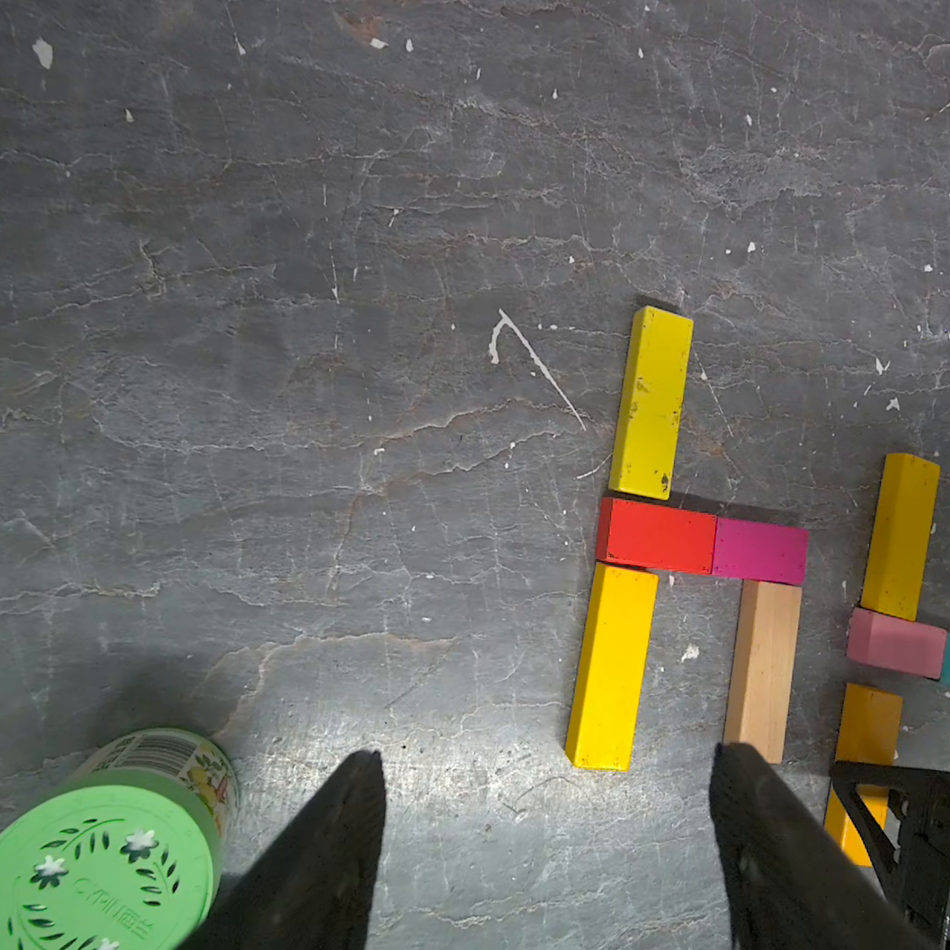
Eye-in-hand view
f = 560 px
1. How much jaw opening does the long yellow block @ x=621, y=590 require? Measure in millimetres. Roughly is fine. Number only.
32
2. How much jaw opening does the short red block @ x=660, y=538 require? Measure in millimetres. Roughly is fine. Number only.
30
3. Estimate how far the short red block @ x=660, y=538 lies from the short pink block @ x=760, y=552 in the physical scene. Measure in millimetres. Roughly is fine. Number only.
60
